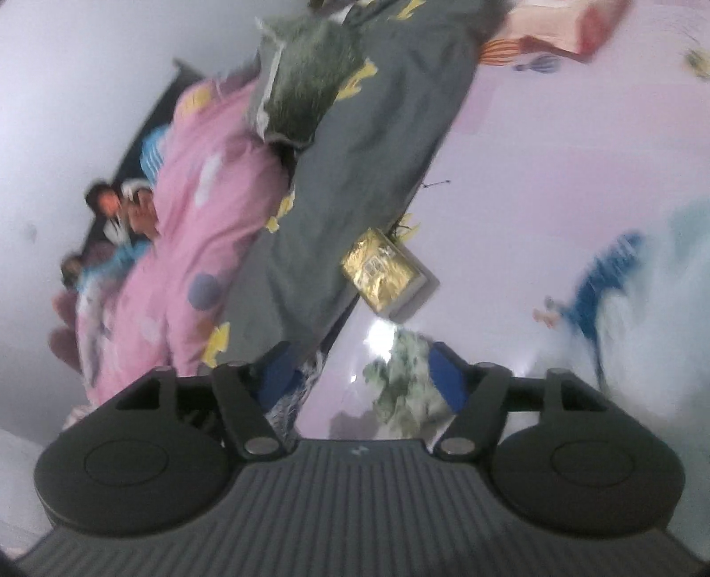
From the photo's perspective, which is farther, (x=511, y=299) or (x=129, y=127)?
(x=129, y=127)

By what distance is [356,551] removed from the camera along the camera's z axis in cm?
3.5

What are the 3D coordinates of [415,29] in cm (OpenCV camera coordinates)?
(7.3, -33.6, 36.4)

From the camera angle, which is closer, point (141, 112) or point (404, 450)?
point (404, 450)

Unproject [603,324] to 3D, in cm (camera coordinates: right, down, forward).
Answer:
(13.4, 2.8, 14.8)

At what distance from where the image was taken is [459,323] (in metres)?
0.258

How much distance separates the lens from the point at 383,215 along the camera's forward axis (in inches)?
13.63

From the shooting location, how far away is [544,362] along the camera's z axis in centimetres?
19.6

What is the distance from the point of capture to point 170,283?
0.516m

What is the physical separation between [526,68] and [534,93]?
0.163ft

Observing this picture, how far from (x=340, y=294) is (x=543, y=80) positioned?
327 millimetres

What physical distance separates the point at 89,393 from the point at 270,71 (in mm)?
1423

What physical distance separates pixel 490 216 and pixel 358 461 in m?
0.258

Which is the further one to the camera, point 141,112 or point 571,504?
point 141,112

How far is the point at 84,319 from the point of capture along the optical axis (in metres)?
1.048

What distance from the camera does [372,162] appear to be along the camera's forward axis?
349mm

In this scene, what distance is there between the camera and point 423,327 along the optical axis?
0.279 m

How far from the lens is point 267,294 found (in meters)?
0.365

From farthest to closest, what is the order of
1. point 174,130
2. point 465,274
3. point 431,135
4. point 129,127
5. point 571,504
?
1. point 129,127
2. point 174,130
3. point 431,135
4. point 465,274
5. point 571,504

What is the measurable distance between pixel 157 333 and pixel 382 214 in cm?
54.1

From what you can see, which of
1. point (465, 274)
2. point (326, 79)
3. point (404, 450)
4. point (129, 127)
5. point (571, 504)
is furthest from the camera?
point (129, 127)

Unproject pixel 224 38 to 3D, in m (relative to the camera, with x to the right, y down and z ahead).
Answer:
(-1.067, -1.830, 1.943)

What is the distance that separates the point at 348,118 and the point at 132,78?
7.751 feet
